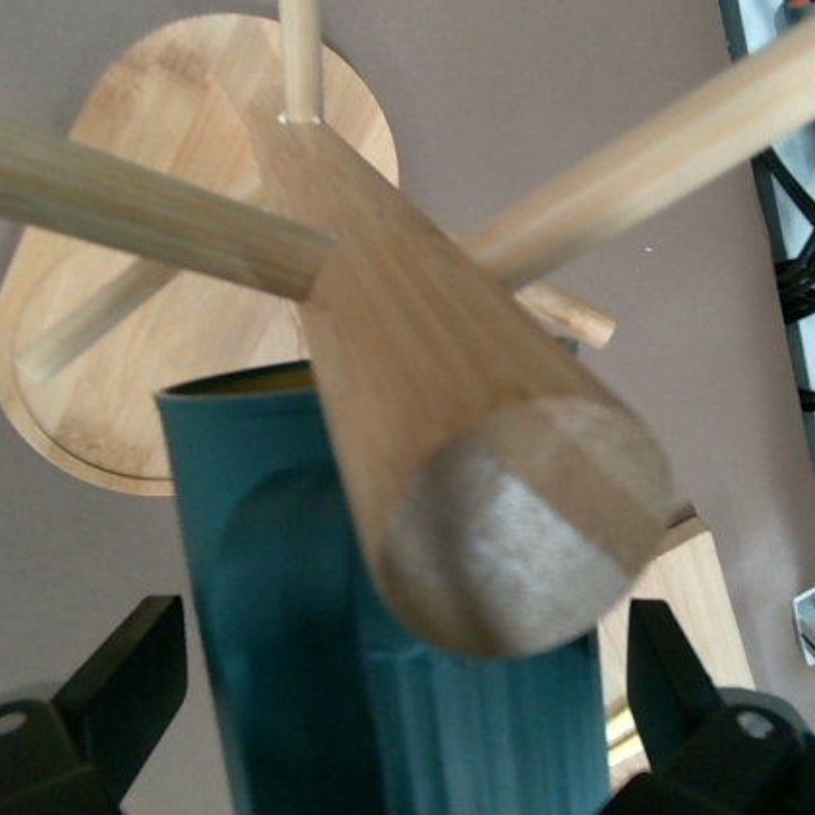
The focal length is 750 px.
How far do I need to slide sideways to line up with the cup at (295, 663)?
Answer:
Looks like 0.9 centimeters to the left.
